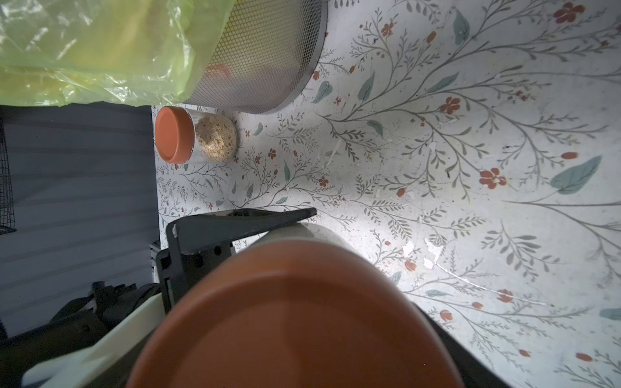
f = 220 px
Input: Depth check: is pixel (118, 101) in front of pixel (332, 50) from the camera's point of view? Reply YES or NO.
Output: YES
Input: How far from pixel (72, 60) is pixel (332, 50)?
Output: around 10.1in
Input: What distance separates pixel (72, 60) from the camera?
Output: around 4.8in
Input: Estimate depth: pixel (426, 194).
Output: around 9.4in
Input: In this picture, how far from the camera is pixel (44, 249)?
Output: around 20.3in
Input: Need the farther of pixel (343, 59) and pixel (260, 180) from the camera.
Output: pixel (260, 180)
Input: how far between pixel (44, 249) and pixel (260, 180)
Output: around 22.5in
